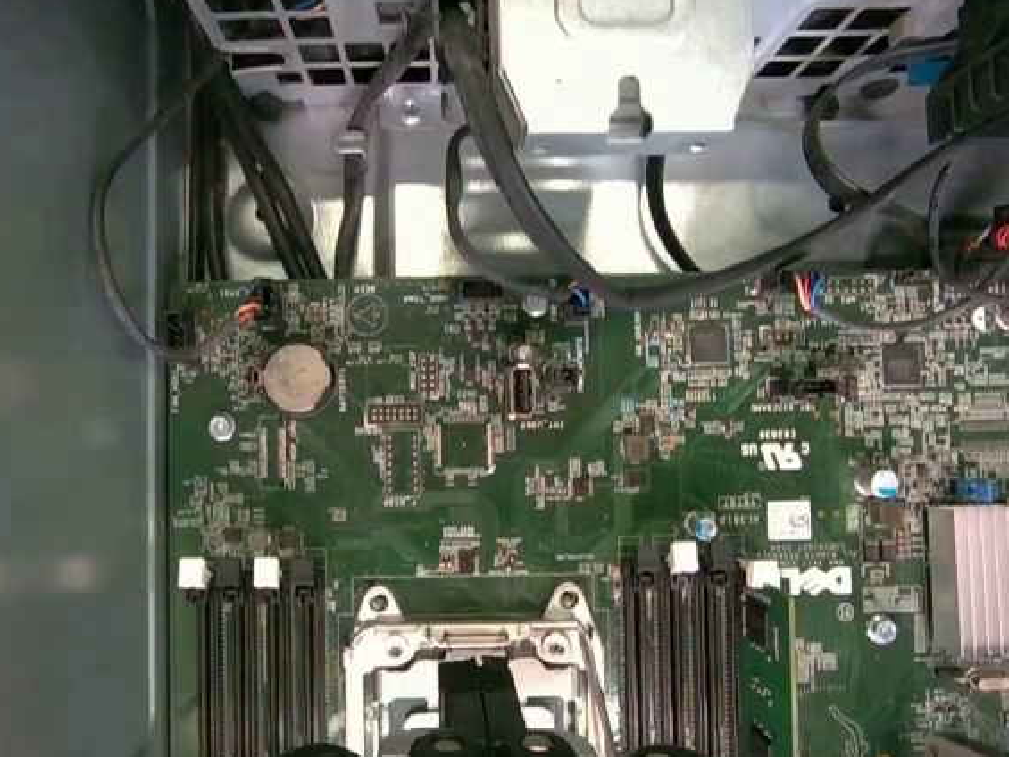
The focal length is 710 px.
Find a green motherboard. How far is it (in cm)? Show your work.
Location: (731, 468)
Opposite edges: (172, 537), (954, 554)
Span in the image = sqrt((954 - 172)**2 + (554 - 537)**2) = 782 px
True span ~ 22.7 cm
Depth = focal length * true span / span in the image = 710 * 22.7 / 782 = 20.6 cm
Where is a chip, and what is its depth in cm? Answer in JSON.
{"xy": [708, 338], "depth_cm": 21.2}
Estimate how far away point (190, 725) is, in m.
0.21
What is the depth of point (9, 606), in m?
0.14
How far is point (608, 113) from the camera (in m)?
0.13
